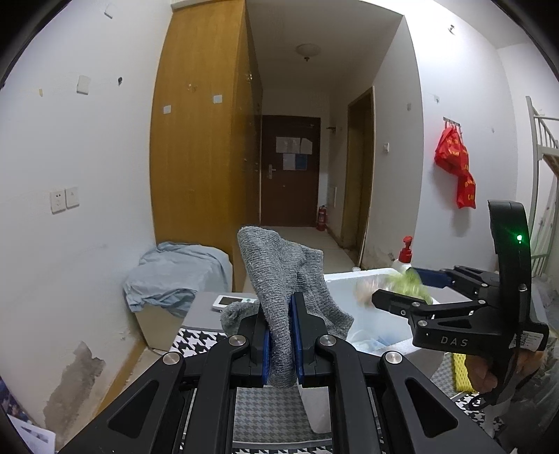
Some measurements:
Give me the range from the camera to the grey knitted cloth near column 276, row 265. Answer in m. Just the number.
Answer: 0.106
How far from the camera would you say pixel column 137, row 359 is (m)? Just the number.
Answer: 0.974
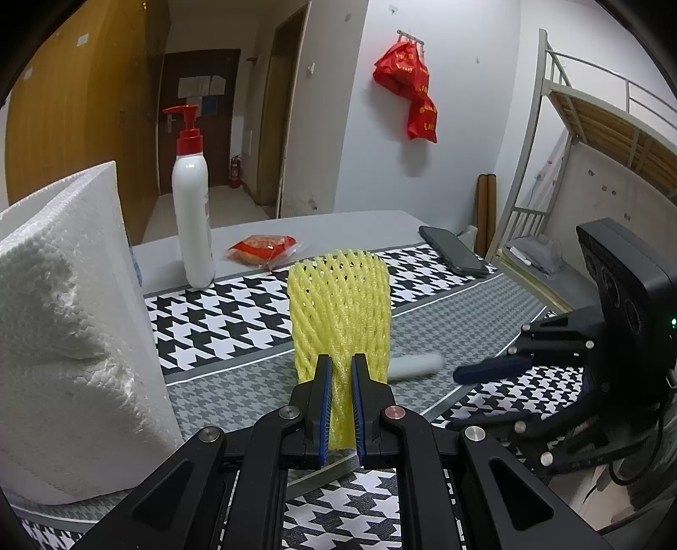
Give me the range from the camera to pixel column 558, row 342. Answer in m. Just the number.
Answer: 0.139
How far from the camera would you say the red snack packet near column 262, row 250 is (m)? Just the number.
Answer: 0.307
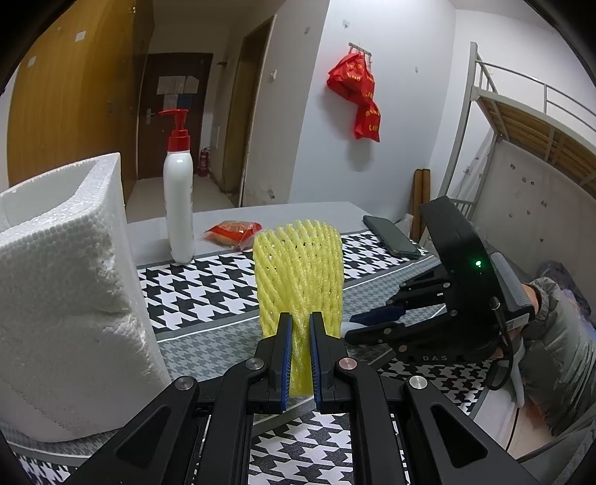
Give me the range from the camera to pixel column 289, row 301. Answer in m. Just the number.
Answer: 0.130
How far from the camera would you say pixel column 276, row 362 is (m)? Just the number.
Answer: 0.082
